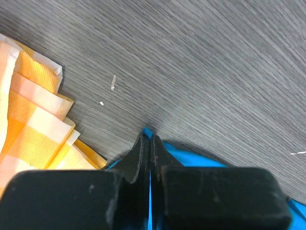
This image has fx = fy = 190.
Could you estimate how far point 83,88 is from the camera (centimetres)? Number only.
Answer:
13
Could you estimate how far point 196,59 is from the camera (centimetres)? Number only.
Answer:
13
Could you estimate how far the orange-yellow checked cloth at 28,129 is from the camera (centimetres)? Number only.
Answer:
13
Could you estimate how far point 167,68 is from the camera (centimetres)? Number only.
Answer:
13
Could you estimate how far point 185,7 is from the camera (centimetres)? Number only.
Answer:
12
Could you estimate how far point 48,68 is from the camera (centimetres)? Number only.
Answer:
12
